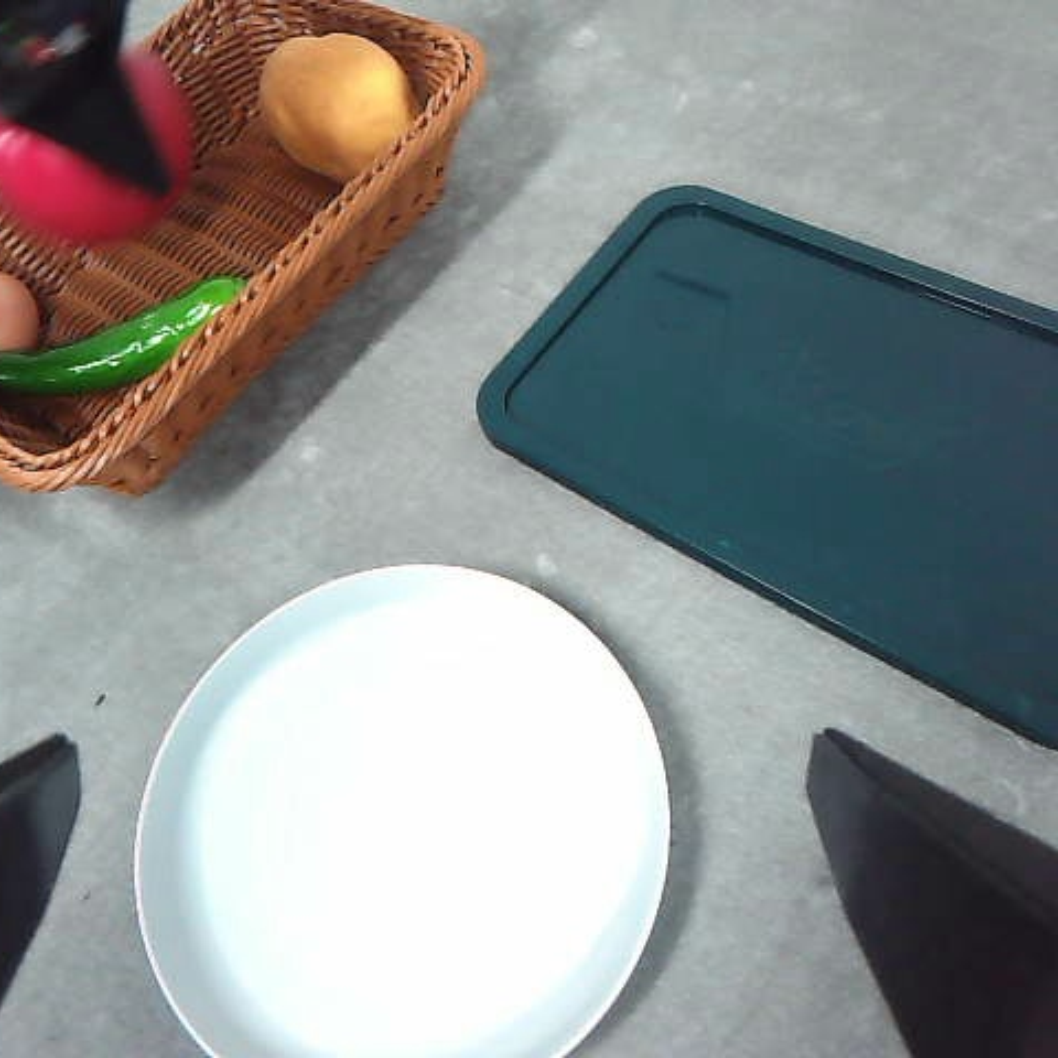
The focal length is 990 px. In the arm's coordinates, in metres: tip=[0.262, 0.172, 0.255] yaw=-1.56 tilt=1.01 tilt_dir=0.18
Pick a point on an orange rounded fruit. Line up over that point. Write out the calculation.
Orange rounded fruit: pixel (333, 100)
Going straight down, the gripper lands at: (631, 1042)
Gap right in the picture ≈ -0.087 m
Gap up in the picture ≈ 0.378 m
Picture right, in the arm's axes = (cos(yaw), sin(yaw)) = (cos(-1.56), sin(-1.56)) = (0.011, -1.000)
Picture up, in the arm's axes = (-sin(yaw), cos(yaw)) = (1.000, 0.011)
Move = gap right · picture right + gap up · picture up = -0.087 · (0.011, -1.000) + 0.378 · (1.000, 0.011) = (0.377, 0.091) m
Target = tip + move = (0.262, 0.172) + (0.377, 0.091) = (0.639, 0.263) m
Length of the move = √(0.377² + 0.091²) = 0.388 m
Lined up to begin with (within 0.02 m)? 0.388 ≥ 0.02, so no
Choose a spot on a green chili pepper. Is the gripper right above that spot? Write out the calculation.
Green chili pepper: pixel (84, 351)
Going straight down, the gripper lands at: (631, 1042)
Gap right in the picture ≈ -0.211 m
Gap up in the picture ≈ 0.279 m
Picture right, in the arm's axes = (cos(yaw), sin(yaw)) = (cos(-1.56), sin(-1.56)) = (0.011, -1.000)
Picture up, in the arm's axes = (-sin(yaw), cos(yaw)) = (1.000, 0.011)
Move = gap right · picture right + gap up · picture up = -0.211 · (0.011, -1.000) + 0.279 · (1.000, 0.011) = (0.277, 0.214) m
Target = tip + move = (0.262, 0.172) + (0.277, 0.214) = (0.539, 0.386) m
Length of the move = √(0.277² + 0.214²) = 0.350 m
Lined up (within 0.02 m)? 0.350 ≥ 0.02, so no
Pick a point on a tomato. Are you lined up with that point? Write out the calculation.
Tomato: pixel (76, 166)
Going straight down, the gripper lands at: (631, 1042)
Gap right in the picture ≈ -0.166 m
Gap up in the picture ≈ 0.285 m
Picture right, in the arm's axes = (cos(yaw), sin(yaw)) = (cos(-1.56), sin(-1.56)) = (0.011, -1.000)
Picture up, in the arm's axes = (-sin(yaw), cos(yaw)) = (1.000, 0.011)
Move = gap right · picture right + gap up · picture up = -0.166 · (0.011, -1.000) + 0.285 · (1.000, 0.011) = (0.283, 0.169) m
Target = tip + move = (0.262, 0.172) + (0.283, 0.169) = (0.545, 0.341) m
Length of the move = √(0.283² + 0.169²) = 0.330 m
Lined up (within 0.02 m)? 0.330 ≥ 0.02, so no
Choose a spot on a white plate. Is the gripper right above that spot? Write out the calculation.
White plate: pixel (406, 818)
Going straight down, the gripper lands at: (631, 1042)
Gap right in the picture ≈ -0.069 m
Gap up in the picture ≈ 0.070 m
Picture right, in the arm's axes = (cos(yaw), sin(yaw)) = (cos(-1.56), sin(-1.56)) = (0.011, -1.000)
Picture up, in the arm's axes = (-sin(yaw), cos(yaw)) = (1.000, 0.011)
Move = gap right · picture right + gap up · picture up = -0.069 · (0.011, -1.000) + 0.070 · (1.000, 0.011) = (0.069, 0.070) m
Target = tip + move = (0.262, 0.172) + (0.069, 0.070) = (0.331, 0.242) m
Length of the move = √(0.069² + 0.070²) = 0.098 m
Lined up (within 0.02 m)? 0.098 ≥ 0.02, so no
